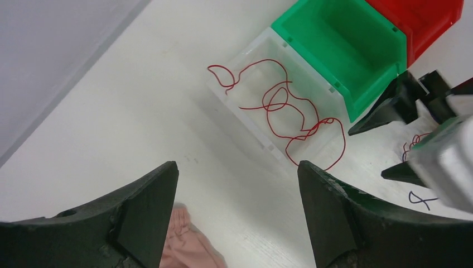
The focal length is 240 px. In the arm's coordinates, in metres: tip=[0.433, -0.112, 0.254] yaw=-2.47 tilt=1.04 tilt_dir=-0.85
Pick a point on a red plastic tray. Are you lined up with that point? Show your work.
Red plastic tray: pixel (423, 18)
Going straight down, the gripper lands at: (252, 169)
Offset right in the image ≈ 0.289 m
Offset up in the image ≈ 0.247 m
Image right, in the arm's axes = (cos(yaw), sin(yaw)) = (cos(-2.47), sin(-2.47)) = (-0.783, -0.622)
Image up, in the arm's axes = (-sin(yaw), cos(yaw)) = (0.622, -0.783)
Move = offset right × image right + offset up × image up = 0.289 × (-0.783, -0.622) + 0.247 × (0.622, -0.783) = (-0.073, -0.373) m
Goal = tip + move = (0.433, -0.112) + (-0.073, -0.373) = (0.360, -0.485) m
Distance to move = √((-0.073)² + (-0.373)²) = 0.380 m
Lined up (within 0.02 m)? 0.380 ≥ 0.02, so no
